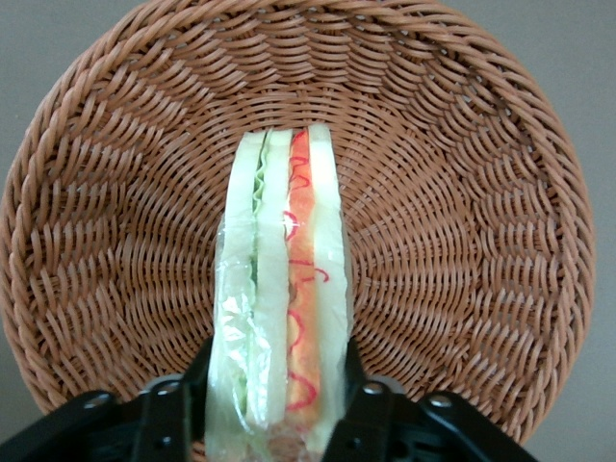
### From the camera's point of view, which is nearer: the point at (x=321, y=186) or the point at (x=131, y=410)?
the point at (x=131, y=410)

### How distant is the point at (x=351, y=90) from the point at (x=316, y=443)?
about 6.9 in

### Give a pixel on the basket weave, and its distance along the optical axis in inches.
(x=462, y=220), 8.8 in

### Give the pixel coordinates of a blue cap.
I'd need a view that shows the blue cap, and this one doesn't.

### Depth to the sandwich, please.
about 5.5 in

